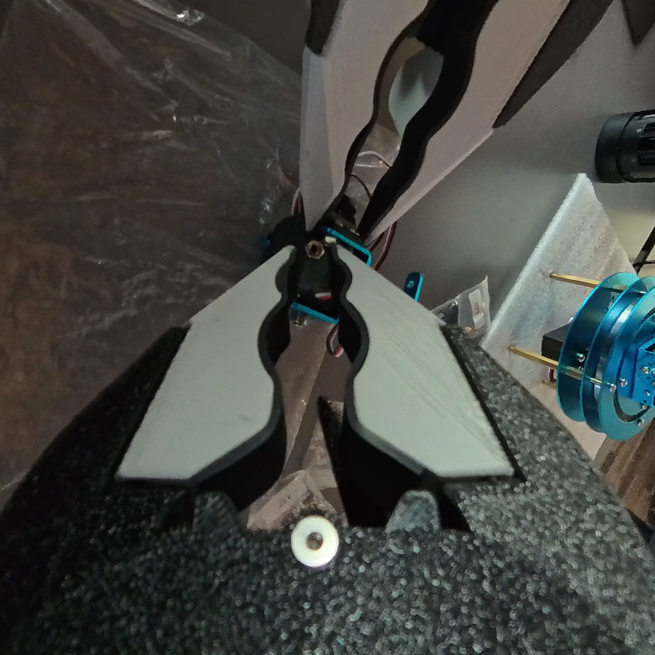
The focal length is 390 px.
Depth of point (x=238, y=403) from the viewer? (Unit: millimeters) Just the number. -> 77
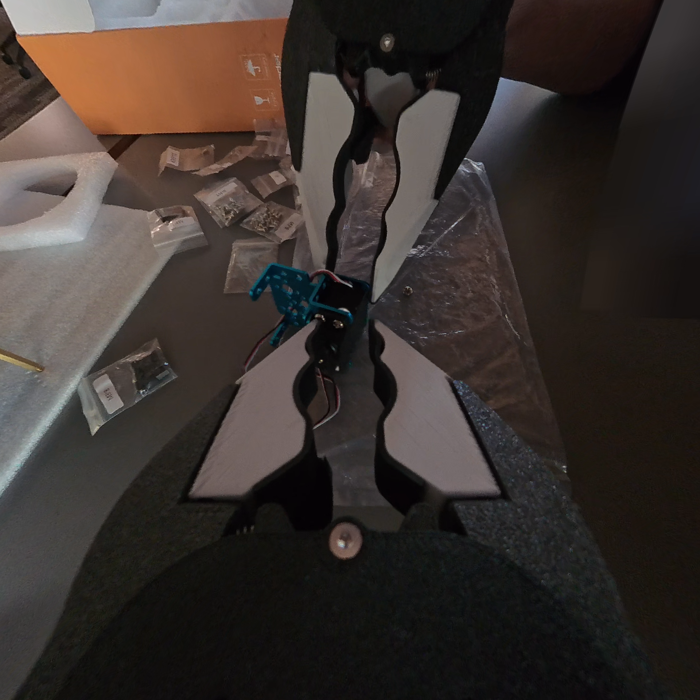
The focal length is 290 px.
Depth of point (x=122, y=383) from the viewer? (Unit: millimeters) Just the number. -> 204
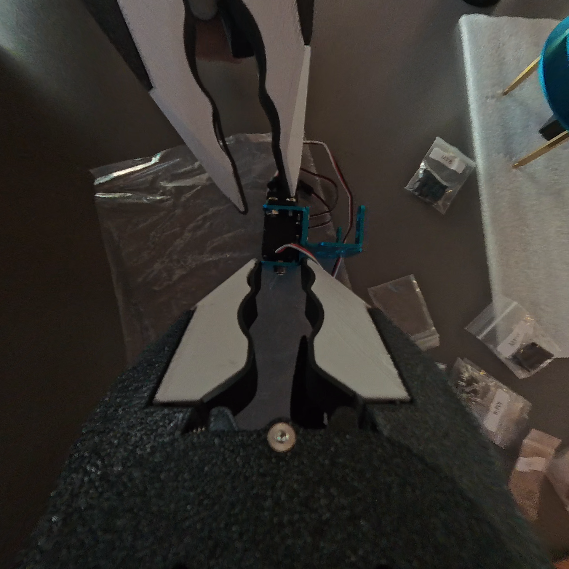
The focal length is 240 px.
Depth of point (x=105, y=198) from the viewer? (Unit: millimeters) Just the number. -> 188
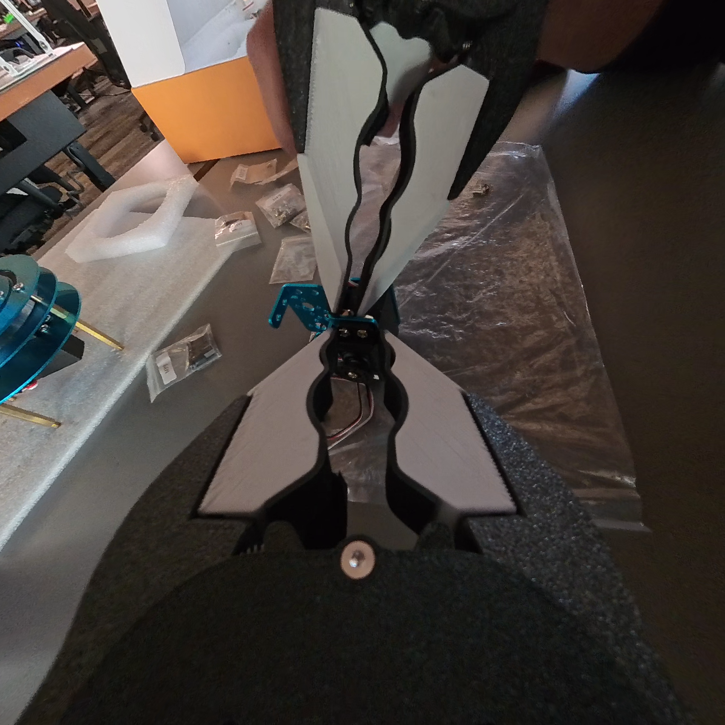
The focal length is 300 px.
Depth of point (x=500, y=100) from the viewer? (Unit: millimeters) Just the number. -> 115
